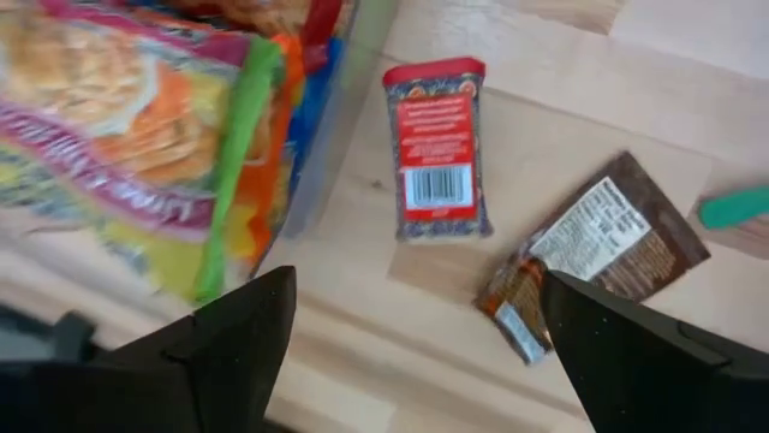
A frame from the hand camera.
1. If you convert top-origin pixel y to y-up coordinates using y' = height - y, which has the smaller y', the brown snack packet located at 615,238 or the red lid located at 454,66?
the brown snack packet
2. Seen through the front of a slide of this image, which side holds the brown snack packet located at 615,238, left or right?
right
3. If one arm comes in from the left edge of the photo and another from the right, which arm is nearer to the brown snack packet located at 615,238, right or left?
right
